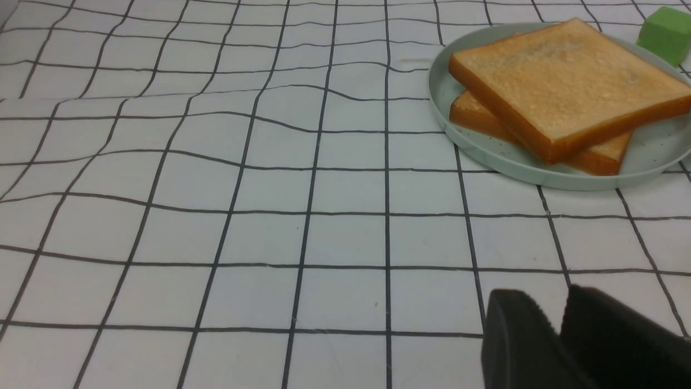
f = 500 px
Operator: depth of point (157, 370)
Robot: 0.232 m
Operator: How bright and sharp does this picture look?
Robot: It is a bit dim but reasonably clear, with the grid lines easy to make out.
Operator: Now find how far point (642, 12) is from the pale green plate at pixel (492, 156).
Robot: 0.331 m
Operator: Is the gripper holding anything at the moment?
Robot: No, the dark gripper at the bottom edge doesn't appear to be holding anything.
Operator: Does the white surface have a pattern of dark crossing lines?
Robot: Yes, a dark grid pattern.
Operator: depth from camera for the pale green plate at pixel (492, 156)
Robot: 0.315 m
